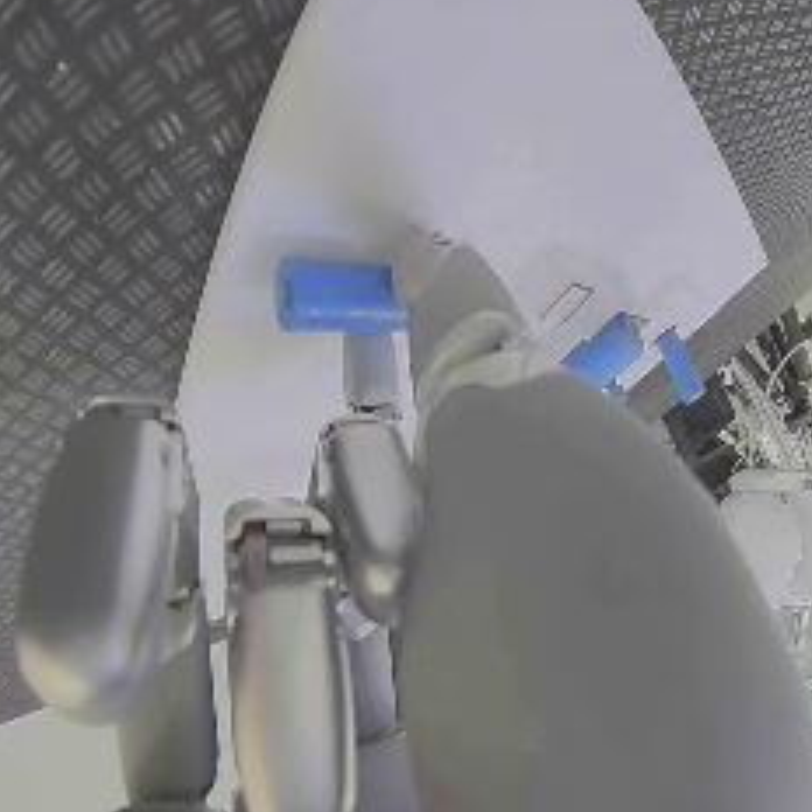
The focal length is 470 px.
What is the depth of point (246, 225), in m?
0.104
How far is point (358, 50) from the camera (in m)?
0.083
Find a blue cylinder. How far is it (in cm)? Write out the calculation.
Location: (351, 299)
Edges: (341, 264), (341, 330)
Span in the image = 330 − 264 = 66 px
Actual span ≈ 1.7 cm
Depth = focal length × actual span ÷ span in the image = 470 × 1.7 ÷ 66 = 12.1 cm
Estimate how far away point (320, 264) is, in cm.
12.2
